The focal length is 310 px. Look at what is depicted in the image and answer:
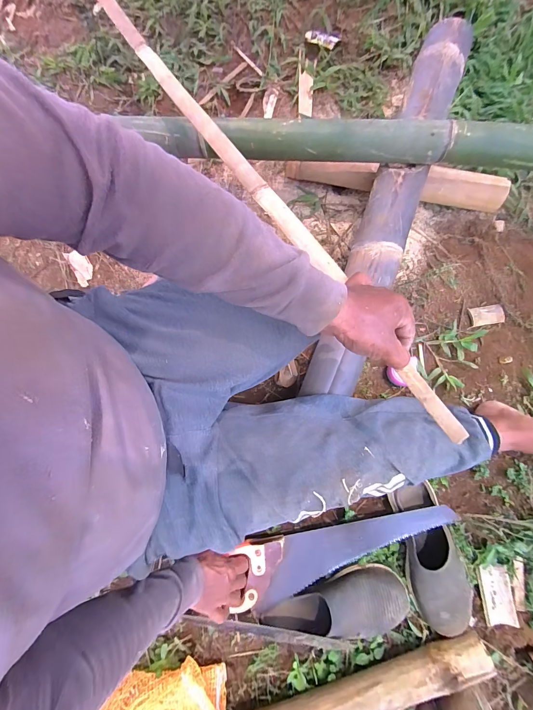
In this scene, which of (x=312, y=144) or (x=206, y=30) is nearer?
(x=312, y=144)

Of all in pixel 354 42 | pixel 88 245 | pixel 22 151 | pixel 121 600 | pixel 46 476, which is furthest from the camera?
pixel 354 42

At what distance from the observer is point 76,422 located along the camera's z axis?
0.736 feet

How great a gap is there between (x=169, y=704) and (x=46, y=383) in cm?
63.5

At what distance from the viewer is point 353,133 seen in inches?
22.24

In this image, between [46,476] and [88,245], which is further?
[88,245]

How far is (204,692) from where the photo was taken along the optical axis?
1.671 ft

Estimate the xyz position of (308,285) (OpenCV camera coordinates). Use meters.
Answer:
(0.037, -0.062, 0.275)

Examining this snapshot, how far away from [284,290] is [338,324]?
6.8 centimetres

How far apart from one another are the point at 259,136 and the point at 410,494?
766 mm

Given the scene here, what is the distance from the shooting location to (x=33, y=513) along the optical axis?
195 mm

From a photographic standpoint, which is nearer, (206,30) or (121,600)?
(121,600)

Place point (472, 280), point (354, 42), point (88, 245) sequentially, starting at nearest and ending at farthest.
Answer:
1. point (88, 245)
2. point (472, 280)
3. point (354, 42)

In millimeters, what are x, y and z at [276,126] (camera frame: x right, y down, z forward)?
(20, -433, 582)

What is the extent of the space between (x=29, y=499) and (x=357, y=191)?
0.829 meters

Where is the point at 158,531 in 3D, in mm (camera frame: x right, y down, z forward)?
(-142, 232, 404)

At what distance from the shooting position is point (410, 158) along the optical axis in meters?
0.587

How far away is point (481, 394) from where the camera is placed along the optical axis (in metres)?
0.662

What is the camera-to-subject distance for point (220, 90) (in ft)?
2.595

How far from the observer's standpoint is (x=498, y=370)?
67.2 cm

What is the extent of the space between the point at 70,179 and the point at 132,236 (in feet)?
0.168

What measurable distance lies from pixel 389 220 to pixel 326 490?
1.639 feet

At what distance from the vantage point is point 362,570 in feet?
1.879
